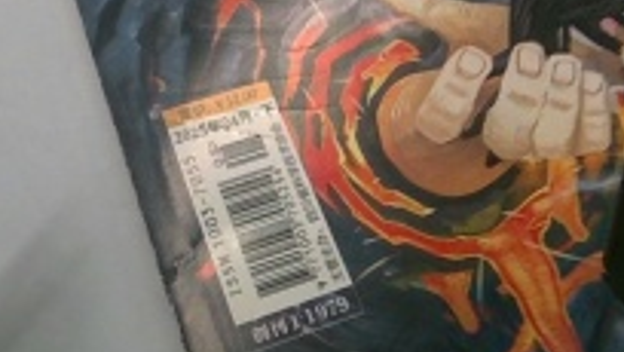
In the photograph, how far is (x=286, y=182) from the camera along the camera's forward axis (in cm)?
12.4

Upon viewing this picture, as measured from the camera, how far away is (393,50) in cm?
13.4

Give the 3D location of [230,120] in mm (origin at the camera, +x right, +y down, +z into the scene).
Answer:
(-16, -11, 127)

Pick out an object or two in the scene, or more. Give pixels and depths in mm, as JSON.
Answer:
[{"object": "magazine", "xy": [264, 228], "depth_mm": 121}]

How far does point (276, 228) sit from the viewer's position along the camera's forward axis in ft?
0.397

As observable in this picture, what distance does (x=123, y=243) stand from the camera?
0.117 metres

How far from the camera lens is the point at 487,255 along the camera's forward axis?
0.124 meters

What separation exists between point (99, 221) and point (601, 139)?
9.5 cm

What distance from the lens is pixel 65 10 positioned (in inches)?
5.20

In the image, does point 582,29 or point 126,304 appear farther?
point 582,29

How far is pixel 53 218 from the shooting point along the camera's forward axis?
4.58 inches

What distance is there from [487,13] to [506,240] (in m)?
0.047

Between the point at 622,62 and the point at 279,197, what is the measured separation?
0.074 meters

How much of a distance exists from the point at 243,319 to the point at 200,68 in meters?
0.049

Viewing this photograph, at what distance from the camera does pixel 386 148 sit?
127mm

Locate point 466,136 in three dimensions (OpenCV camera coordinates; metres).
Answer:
(0.029, -0.008, 0.129)
